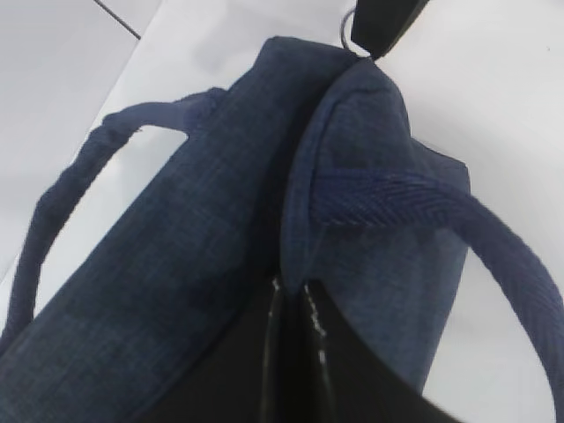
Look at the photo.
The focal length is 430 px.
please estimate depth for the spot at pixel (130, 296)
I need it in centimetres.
about 11.5 centimetres
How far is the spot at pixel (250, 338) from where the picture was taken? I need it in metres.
about 0.093 metres
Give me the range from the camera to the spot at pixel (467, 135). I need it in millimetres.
about 281 millimetres
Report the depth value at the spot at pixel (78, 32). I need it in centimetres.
about 36.8 centimetres
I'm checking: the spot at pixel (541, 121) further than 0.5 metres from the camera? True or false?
false
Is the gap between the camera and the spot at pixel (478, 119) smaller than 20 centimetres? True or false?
false
